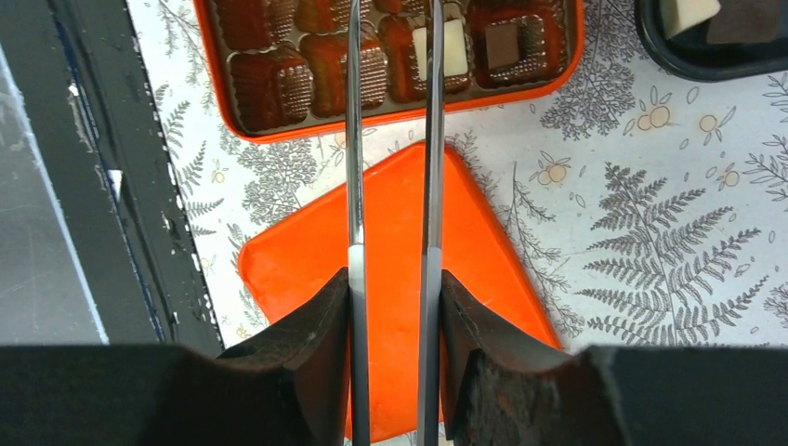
<question>How far is the orange compartment box @ (274,44) from my fingertips?
[a] 16 cm
[b] 30 cm</question>
<answer>[a]</answer>
<question>How far forward along the approach axis does the black tray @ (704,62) sit relative to the gripper's fingertips?
[a] 35 cm
[b] 10 cm
[c] 5 cm
[d] 19 cm</question>
<answer>[b]</answer>
<question>Can you confirm the black tray lies to the right of the end effector?
[a] No
[b] Yes</question>
<answer>[b]</answer>
